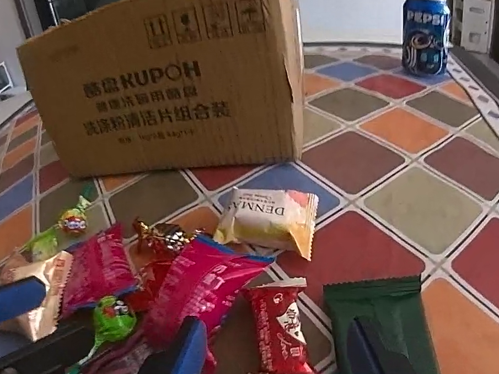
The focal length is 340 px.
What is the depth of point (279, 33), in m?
0.192
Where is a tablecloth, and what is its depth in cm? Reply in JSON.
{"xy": [464, 205], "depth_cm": 21.6}
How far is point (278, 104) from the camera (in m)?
0.228
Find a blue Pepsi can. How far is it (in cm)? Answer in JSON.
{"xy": [425, 32], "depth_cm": 34.1}
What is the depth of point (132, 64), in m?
0.211
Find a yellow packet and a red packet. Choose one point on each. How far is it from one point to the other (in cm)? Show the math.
Yellow packet: at (268, 219), depth ~ 19.4 cm
Red packet: at (282, 337), depth ~ 14.8 cm
Offset across the image ~ 5.5 cm
Depth offset = 19.4 - 14.8 = 4.6 cm
Straight-line distance = sqrt(offset across the image**2 + depth offset**2) = sqrt(5.5**2 + 4.6**2) = 7.2 cm
